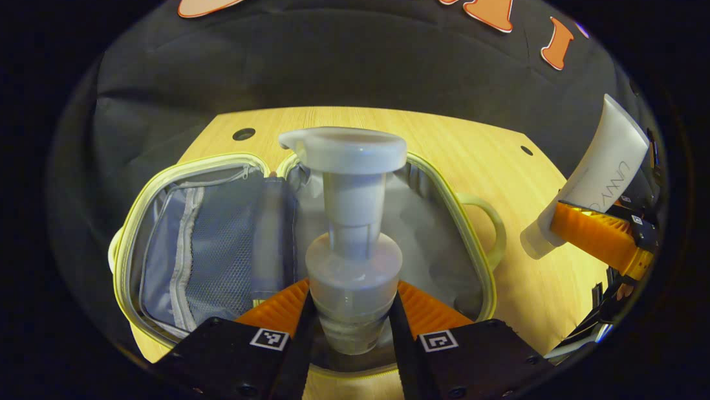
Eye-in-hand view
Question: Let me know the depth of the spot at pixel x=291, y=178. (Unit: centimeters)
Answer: 27.4 centimetres

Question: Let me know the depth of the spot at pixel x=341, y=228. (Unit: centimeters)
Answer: 8.1 centimetres

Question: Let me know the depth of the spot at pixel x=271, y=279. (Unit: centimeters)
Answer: 16.2 centimetres

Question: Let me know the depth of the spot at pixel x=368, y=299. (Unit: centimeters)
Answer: 8.9 centimetres

